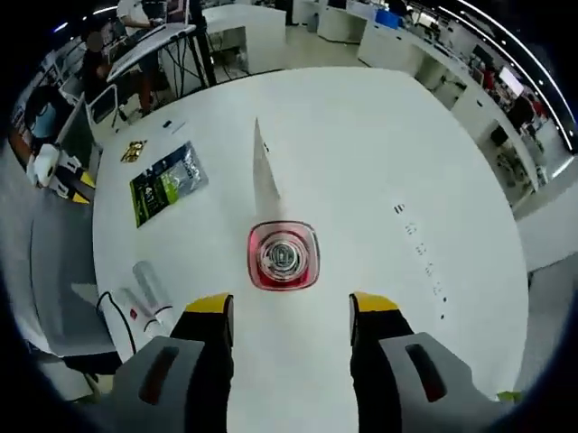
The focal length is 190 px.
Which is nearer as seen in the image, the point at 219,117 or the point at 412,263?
the point at 412,263

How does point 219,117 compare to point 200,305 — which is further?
point 219,117

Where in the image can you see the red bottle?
(283, 256)

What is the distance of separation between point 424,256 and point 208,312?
336 mm

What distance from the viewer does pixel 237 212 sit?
0.279 m

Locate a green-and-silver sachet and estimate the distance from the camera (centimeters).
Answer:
(166, 180), 28.8 centimeters

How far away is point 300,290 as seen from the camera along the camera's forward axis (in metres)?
0.244

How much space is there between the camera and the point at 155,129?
340mm

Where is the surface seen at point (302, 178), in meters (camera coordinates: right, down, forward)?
(0.020, -0.057, 0.306)

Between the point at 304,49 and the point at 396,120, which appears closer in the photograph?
the point at 396,120

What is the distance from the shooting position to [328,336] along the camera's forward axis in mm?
223

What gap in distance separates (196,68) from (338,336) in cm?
182.1

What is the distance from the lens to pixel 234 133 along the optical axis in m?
0.336

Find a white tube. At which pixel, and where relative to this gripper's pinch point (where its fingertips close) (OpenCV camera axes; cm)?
[152,285], offset (-20.8, 4.8, 7.7)

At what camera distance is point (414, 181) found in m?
0.323

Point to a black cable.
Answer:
[125,322]

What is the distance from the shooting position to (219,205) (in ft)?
0.923

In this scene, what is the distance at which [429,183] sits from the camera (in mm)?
325

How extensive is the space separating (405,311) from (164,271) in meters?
0.382

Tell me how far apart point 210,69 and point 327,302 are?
0.841 meters

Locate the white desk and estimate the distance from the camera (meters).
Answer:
(361, 162), 0.326 meters

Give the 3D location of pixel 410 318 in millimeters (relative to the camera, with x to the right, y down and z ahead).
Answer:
(195, 173, 231)
